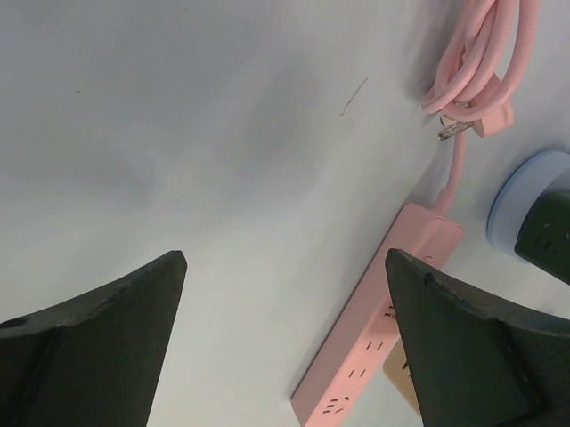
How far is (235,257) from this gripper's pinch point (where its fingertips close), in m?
0.064

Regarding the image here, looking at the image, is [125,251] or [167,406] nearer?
[125,251]

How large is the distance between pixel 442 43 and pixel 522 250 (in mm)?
173

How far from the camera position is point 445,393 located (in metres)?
0.094

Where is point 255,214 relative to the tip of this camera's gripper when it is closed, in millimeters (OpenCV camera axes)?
(-17, -19, 49)

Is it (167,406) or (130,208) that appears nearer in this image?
(130,208)

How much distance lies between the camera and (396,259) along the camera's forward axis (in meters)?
0.136

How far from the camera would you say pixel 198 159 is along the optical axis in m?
0.170

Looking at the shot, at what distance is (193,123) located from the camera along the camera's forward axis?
16.2 centimetres

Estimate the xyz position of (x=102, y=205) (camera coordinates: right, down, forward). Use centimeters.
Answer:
(-8.6, -0.5, 16.1)

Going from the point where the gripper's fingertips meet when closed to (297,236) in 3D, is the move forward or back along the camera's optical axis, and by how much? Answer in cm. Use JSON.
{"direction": "forward", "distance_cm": 7.0}

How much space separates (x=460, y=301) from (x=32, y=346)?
9.3cm

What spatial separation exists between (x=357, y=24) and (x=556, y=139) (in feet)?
0.758

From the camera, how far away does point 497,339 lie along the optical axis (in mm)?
70

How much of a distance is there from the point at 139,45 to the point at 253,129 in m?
0.061

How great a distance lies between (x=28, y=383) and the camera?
61 millimetres

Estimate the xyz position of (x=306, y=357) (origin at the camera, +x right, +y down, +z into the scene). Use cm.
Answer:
(1.5, 11.4, 28.2)

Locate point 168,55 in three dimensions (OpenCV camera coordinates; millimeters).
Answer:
(-50, -68, 145)

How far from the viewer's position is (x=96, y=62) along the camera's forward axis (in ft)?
0.445

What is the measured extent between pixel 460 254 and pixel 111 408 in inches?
11.85

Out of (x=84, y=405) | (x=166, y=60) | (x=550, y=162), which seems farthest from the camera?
(x=550, y=162)

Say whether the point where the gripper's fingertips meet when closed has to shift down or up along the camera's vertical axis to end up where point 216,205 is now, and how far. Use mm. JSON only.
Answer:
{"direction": "up", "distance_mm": 24}

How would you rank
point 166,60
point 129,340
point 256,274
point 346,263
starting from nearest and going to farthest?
point 129,340 < point 166,60 < point 256,274 < point 346,263

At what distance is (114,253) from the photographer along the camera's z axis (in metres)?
0.174

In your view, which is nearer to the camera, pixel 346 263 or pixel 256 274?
pixel 256 274

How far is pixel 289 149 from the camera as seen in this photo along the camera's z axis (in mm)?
189
